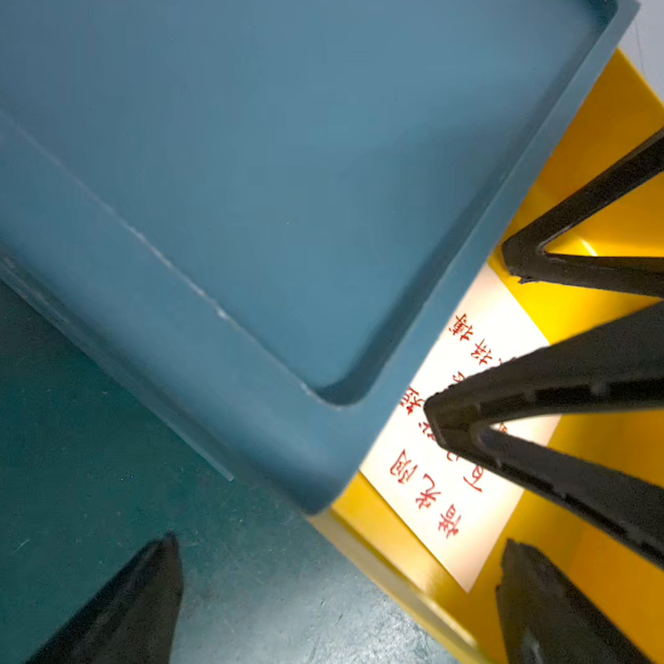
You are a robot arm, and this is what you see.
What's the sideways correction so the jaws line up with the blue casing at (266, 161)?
1.5 cm left

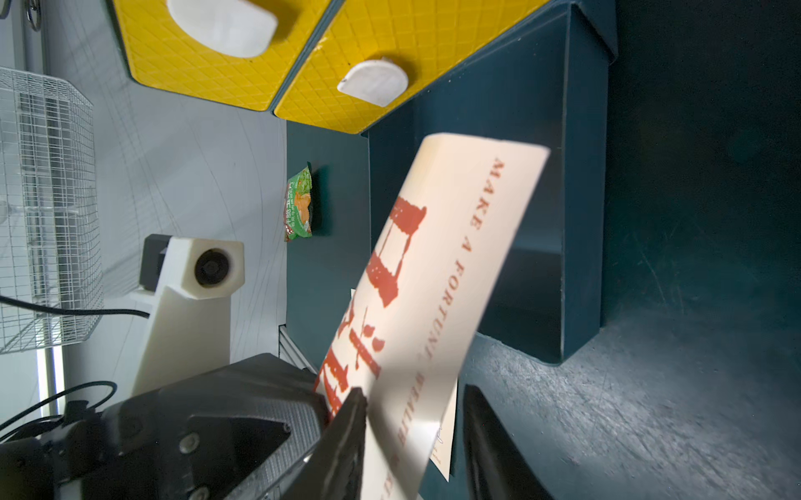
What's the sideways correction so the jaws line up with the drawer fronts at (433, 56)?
1.4 cm right

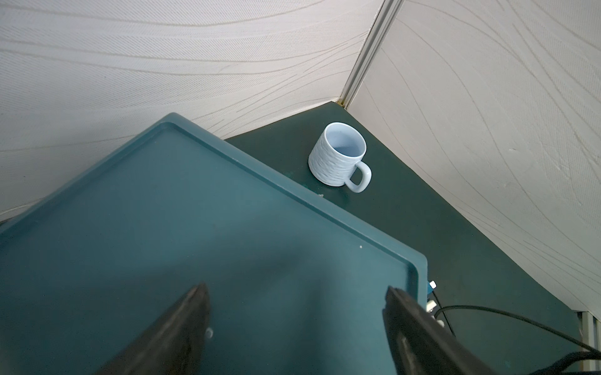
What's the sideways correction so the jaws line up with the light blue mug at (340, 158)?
7.7 cm right

